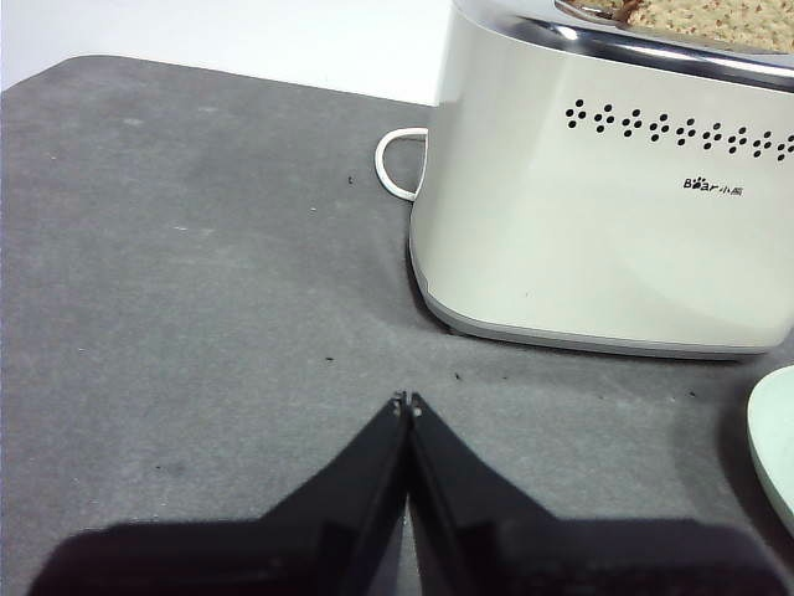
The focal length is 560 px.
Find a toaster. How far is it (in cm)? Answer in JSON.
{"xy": [604, 204], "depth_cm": 28.2}
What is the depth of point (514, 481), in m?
0.27
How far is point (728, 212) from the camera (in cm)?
29.0
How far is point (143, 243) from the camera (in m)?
0.38
